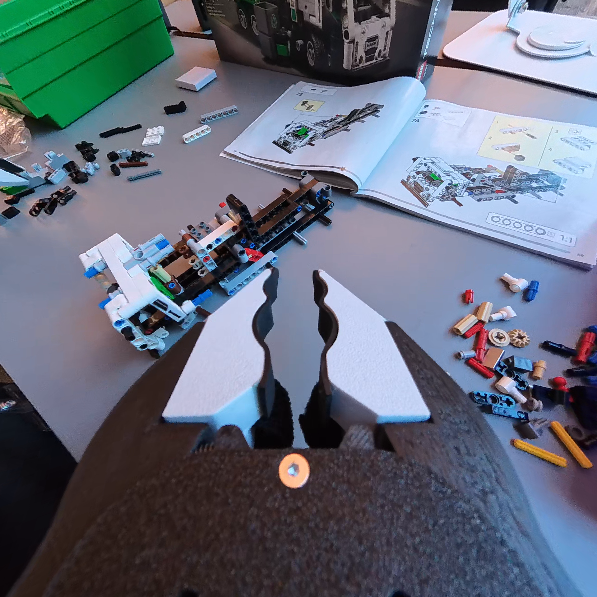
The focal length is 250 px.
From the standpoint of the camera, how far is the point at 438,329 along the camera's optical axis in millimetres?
183

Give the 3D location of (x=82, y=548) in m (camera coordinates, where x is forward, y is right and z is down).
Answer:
(0.040, -0.035, 0.040)

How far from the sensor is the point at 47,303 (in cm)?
24.3

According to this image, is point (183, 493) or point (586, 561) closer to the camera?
point (183, 493)

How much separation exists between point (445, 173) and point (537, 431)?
0.741 ft

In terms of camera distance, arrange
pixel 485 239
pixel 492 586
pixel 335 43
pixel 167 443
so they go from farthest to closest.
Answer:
pixel 335 43
pixel 485 239
pixel 167 443
pixel 492 586

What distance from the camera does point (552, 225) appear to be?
207 millimetres

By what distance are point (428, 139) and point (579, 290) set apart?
0.199 meters

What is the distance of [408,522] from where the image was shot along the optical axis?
4.3 centimetres

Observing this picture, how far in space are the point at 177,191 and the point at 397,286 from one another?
0.269 m

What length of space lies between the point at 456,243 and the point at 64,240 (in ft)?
1.328

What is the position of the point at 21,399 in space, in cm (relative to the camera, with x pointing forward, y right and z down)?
(20.7, -22.9, 8.3)

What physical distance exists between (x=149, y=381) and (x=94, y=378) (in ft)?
0.600

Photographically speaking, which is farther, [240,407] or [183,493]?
[240,407]

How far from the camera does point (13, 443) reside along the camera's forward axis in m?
0.183

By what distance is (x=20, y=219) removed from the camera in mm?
310

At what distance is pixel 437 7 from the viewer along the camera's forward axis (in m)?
0.261

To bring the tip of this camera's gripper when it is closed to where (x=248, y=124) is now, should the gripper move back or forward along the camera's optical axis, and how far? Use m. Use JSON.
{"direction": "forward", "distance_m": 0.190}

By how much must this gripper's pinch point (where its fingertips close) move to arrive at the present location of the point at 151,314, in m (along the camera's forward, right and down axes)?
(0.042, -0.113, 0.028)

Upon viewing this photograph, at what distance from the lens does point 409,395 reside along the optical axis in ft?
0.224

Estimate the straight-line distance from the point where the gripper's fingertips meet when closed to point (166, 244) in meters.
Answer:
0.096

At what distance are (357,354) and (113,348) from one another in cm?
22.0

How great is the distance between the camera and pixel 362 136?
26.0 cm

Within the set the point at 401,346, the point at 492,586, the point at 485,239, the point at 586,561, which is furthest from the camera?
the point at 485,239

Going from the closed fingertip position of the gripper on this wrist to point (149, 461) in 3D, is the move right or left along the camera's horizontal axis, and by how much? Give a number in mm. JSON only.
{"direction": "left", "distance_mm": 32}

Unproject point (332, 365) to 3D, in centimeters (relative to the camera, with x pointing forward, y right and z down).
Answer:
(7.7, 1.0, 2.1)

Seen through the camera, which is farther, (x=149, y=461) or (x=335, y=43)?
(x=335, y=43)
